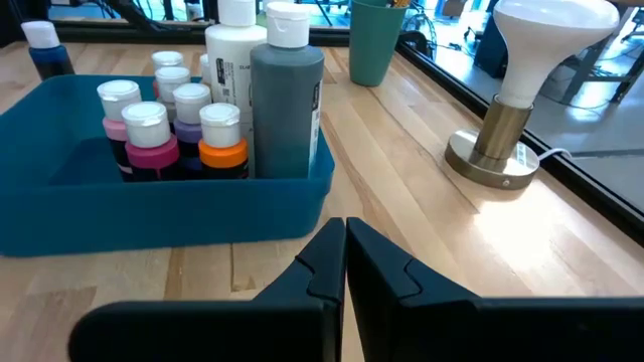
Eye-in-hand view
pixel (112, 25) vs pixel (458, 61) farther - pixel (458, 61)
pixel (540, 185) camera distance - 0.359 metres
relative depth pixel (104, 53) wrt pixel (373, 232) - 0.482 metres
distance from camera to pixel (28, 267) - 0.227 metres
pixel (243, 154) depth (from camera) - 0.230 metres
